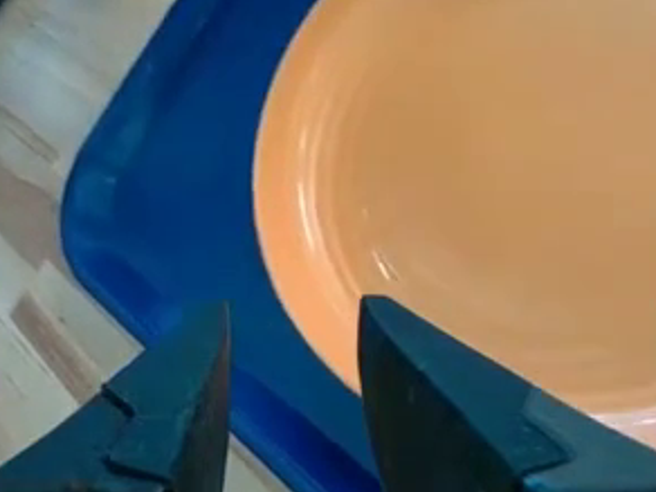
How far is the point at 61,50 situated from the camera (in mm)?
499

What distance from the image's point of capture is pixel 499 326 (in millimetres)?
298

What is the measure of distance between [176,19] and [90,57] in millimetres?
92

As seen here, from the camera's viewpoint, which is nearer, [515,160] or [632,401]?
[632,401]

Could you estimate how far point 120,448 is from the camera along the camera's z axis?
62mm

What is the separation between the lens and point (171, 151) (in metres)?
0.419

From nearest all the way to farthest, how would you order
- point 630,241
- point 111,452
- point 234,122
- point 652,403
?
point 111,452 < point 652,403 < point 630,241 < point 234,122

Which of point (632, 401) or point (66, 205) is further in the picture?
point (66, 205)

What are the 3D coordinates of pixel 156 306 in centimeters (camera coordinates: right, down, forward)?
(-9.2, 3.2, 38.3)

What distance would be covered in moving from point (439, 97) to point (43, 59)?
315mm

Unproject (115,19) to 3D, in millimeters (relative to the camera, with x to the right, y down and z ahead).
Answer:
(-147, -158, 483)

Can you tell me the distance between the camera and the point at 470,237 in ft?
1.030

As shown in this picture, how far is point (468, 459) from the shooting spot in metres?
0.071

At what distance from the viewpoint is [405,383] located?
8.6cm

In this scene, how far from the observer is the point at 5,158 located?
491mm

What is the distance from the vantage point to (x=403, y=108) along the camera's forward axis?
13.59 inches

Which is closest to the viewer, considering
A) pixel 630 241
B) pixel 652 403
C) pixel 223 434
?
pixel 223 434

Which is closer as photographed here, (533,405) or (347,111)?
(533,405)

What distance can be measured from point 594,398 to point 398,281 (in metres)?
0.089

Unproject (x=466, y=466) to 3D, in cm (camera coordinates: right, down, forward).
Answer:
(1.3, 2.1, 7.2)

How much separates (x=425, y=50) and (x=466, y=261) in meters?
0.106

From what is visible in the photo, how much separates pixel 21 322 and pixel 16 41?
233mm

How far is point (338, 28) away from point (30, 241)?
24.4 centimetres
